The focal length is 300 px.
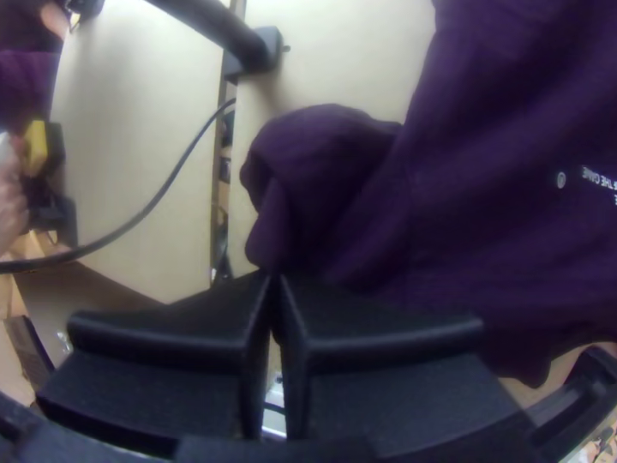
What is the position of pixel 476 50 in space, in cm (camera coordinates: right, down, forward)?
(11.2, -10.9, 13.8)

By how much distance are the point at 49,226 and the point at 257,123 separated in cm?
39.0

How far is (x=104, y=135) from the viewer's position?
0.293 m

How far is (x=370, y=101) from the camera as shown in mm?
202

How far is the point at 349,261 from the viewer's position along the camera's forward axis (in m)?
0.163

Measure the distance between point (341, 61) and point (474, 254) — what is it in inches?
6.74

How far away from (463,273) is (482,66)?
131mm

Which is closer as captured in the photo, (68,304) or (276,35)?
(276,35)

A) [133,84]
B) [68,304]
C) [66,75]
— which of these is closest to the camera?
[133,84]

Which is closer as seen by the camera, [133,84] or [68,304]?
[133,84]

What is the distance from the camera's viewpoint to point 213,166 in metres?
0.248

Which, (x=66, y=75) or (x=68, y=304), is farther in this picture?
(x=68, y=304)

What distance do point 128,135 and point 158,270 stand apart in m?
0.159

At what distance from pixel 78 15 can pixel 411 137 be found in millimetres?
588

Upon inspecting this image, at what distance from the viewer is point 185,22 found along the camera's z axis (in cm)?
13.9

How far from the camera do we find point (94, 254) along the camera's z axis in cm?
33.0

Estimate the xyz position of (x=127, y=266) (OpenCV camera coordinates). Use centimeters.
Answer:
(-21.6, 4.8, 30.7)

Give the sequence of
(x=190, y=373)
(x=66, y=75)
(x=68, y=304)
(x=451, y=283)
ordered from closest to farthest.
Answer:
(x=190, y=373) < (x=451, y=283) < (x=66, y=75) < (x=68, y=304)

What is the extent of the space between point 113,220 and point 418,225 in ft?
1.093

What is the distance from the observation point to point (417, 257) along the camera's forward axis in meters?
0.172

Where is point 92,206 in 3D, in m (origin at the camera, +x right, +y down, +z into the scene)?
(-0.287, -0.026, 0.317)

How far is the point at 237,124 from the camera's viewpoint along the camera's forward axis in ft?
0.770

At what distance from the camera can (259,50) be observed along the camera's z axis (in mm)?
206
